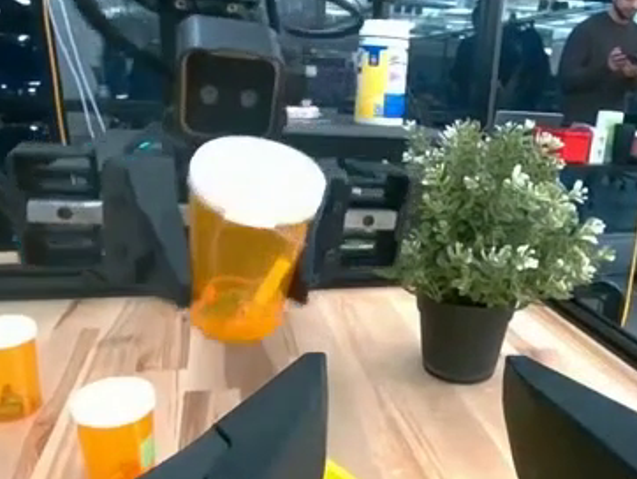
The gripper-frame move from the fingertips to the white cap at (256, 178) is 4.8 cm to the left, 2.0 cm up and 9.1 cm forward.
